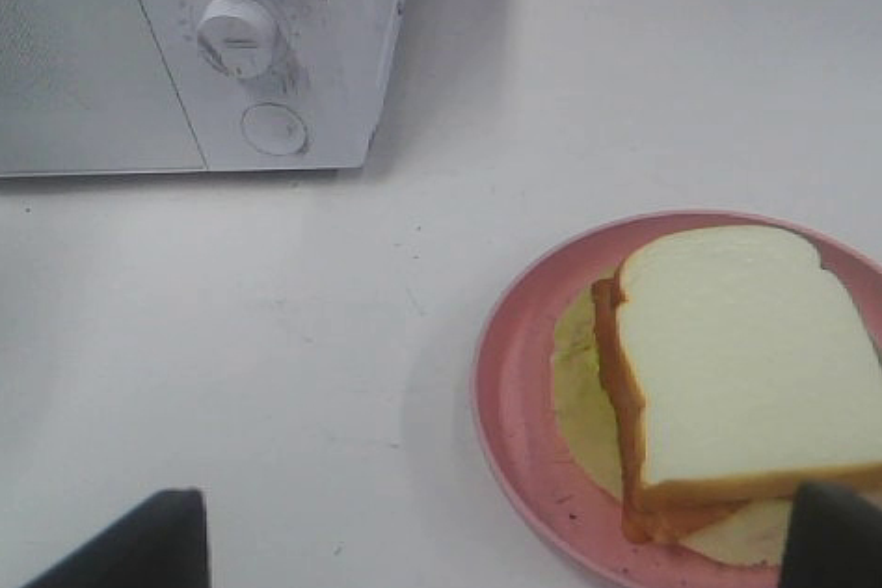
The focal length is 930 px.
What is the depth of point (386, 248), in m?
0.509
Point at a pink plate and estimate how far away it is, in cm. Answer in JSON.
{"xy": [559, 501], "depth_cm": 39.5}
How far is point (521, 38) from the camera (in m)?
0.633
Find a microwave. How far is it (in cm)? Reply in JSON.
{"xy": [82, 36], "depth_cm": 47.3}
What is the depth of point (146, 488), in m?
0.420
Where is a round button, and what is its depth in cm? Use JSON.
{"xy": [274, 129], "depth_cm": 51.0}
